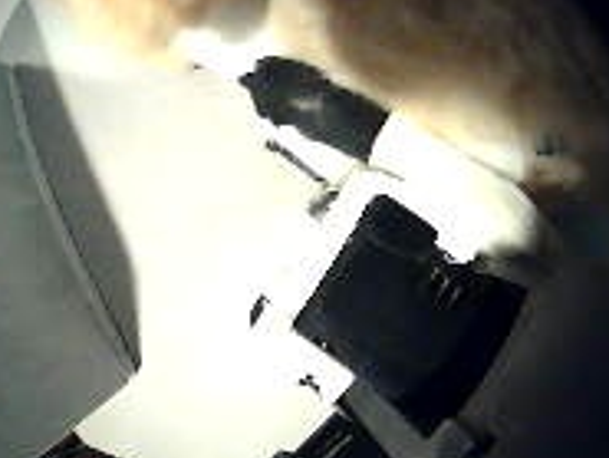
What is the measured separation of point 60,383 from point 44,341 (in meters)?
0.03

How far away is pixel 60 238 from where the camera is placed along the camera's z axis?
11.2 centimetres

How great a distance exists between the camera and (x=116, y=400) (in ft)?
0.48

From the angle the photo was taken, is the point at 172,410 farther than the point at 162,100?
Yes

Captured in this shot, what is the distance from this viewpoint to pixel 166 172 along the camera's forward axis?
4.07 inches

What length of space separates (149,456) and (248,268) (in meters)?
0.26

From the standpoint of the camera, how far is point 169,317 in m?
0.12

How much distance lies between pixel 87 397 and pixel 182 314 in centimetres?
8.2

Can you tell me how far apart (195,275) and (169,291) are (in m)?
0.02

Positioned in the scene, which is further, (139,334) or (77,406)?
(139,334)

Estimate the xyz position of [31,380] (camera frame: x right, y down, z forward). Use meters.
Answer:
(-0.134, 0.075, 0.058)

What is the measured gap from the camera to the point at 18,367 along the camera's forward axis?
0.05 meters

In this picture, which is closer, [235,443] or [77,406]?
[77,406]

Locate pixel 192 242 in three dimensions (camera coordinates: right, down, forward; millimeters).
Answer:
(-51, 5, 107)

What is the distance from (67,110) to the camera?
0.350ft

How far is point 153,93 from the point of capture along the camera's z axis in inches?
3.84

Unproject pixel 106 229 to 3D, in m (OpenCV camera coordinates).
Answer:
(-0.113, -0.005, 0.115)

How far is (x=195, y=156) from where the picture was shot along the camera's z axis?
3.94 inches

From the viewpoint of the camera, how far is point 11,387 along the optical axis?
0.150 feet

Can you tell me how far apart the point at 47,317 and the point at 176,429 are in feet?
0.45

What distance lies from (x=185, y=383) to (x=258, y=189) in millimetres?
128
